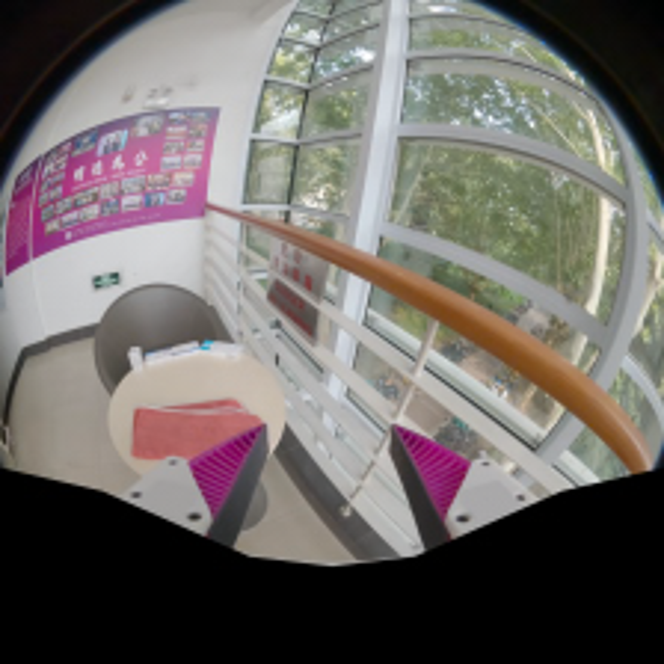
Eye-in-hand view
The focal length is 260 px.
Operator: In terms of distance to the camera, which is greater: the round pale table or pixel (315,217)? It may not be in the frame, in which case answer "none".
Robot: pixel (315,217)
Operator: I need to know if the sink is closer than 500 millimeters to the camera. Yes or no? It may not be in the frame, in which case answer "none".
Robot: none
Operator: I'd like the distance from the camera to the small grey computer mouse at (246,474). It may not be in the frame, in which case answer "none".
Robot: none
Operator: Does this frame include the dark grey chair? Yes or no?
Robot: yes
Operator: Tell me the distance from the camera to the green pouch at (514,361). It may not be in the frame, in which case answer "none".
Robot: none
